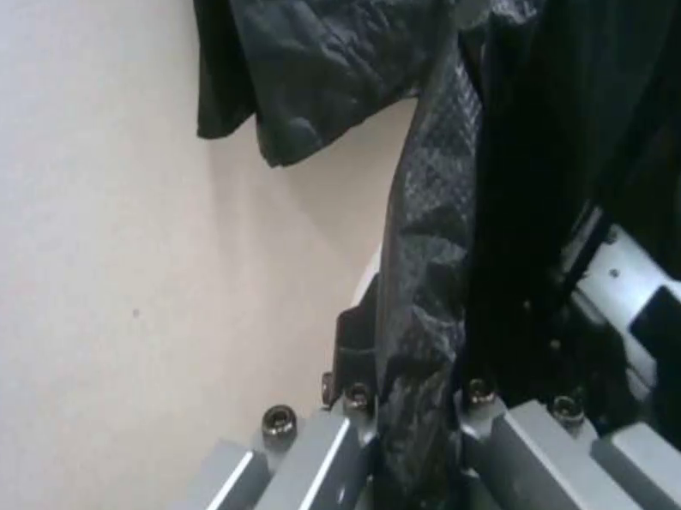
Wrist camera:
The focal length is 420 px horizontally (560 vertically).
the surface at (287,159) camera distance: 30.9 cm
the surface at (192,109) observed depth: 35.4 cm
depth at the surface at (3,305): 34.9 cm
